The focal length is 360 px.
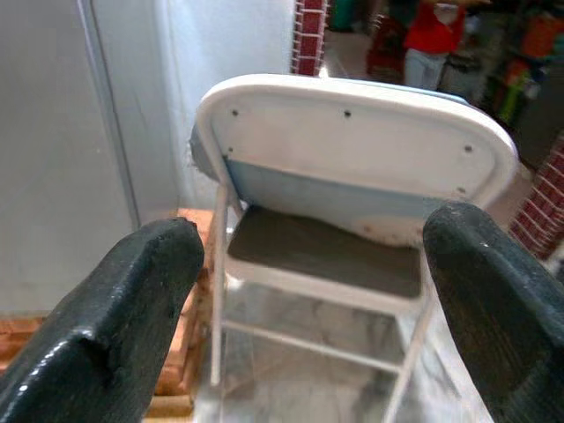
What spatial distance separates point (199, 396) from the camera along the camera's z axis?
0.856 metres

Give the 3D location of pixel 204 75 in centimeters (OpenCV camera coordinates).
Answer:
(-18.6, -32.0, 87.6)

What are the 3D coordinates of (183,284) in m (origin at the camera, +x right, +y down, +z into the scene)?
(-0.024, 0.019, 0.090)

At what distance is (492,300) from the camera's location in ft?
0.228

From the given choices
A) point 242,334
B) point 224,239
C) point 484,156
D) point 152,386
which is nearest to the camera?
point 152,386

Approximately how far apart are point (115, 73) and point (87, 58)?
79 millimetres

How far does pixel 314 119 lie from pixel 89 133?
14.06 inches

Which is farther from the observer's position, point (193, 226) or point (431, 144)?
point (431, 144)

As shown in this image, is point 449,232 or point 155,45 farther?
point 155,45

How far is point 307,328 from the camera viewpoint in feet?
3.400

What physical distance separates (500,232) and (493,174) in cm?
40.6

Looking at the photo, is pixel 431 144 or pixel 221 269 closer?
pixel 431 144

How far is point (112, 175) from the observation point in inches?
23.77

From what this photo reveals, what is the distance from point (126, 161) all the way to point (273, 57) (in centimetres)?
43.3

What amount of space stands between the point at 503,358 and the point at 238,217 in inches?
27.04

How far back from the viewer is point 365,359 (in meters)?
0.815

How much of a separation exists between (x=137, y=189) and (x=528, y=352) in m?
0.711

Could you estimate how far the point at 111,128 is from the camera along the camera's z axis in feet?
1.857

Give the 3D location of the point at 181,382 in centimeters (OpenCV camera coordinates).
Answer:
(-21.6, 38.3, 78.0)

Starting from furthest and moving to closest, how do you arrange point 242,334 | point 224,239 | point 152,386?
point 242,334 → point 224,239 → point 152,386

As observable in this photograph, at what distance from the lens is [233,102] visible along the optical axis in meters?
0.445

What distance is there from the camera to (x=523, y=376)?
2.45 inches

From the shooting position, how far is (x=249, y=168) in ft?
1.939
